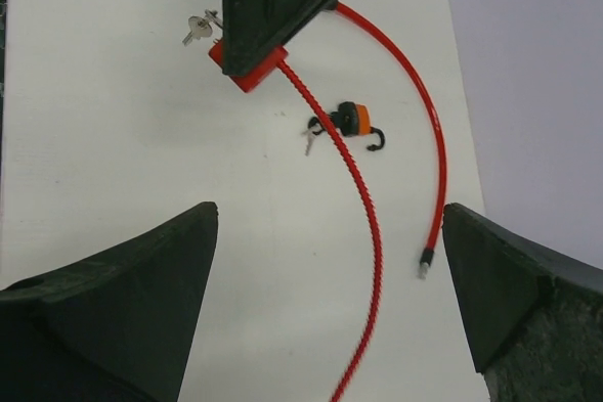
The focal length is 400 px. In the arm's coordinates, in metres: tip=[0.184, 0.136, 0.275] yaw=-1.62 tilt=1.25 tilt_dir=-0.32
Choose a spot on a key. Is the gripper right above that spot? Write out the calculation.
Key: pixel (199, 26)
Going straight down, the gripper lands at: (141, 252)
Offset right in the image ≈ -0.029 m (as if seen from straight overhead; perspective puts the point's pixel right of the landing spot)
Offset up in the image ≈ 0.118 m
Image right, in the arm's axes = (cos(yaw), sin(yaw)) = (cos(-1.62), sin(-1.62)) = (-0.049, -0.999)
Image up, in the arm's axes = (-sin(yaw), cos(yaw)) = (0.999, -0.049)
Move = offset right × image right + offset up × image up = -0.029 × (-0.049, -0.999) + 0.118 × (0.999, -0.049) = (0.119, 0.023) m
Goal = tip + move = (0.184, 0.136) + (0.119, 0.023) = (0.303, 0.159) m
Length of the move = √(0.119² + 0.023²) = 0.121 m
Lined up (within 0.02 m)? 0.121 ≥ 0.02, so no
